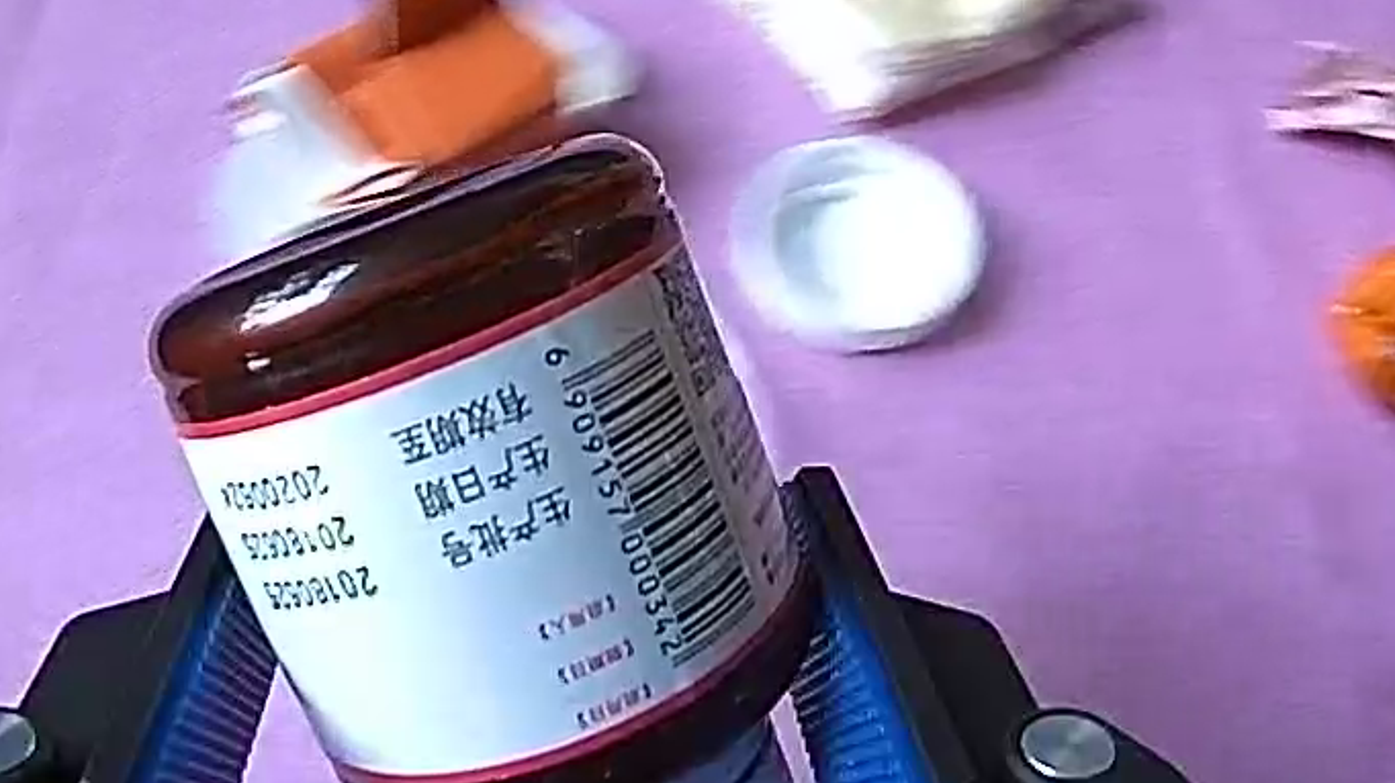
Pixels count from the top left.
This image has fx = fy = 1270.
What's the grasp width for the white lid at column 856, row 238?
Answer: 48 millimetres
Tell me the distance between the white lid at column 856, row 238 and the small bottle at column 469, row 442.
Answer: 166 millimetres
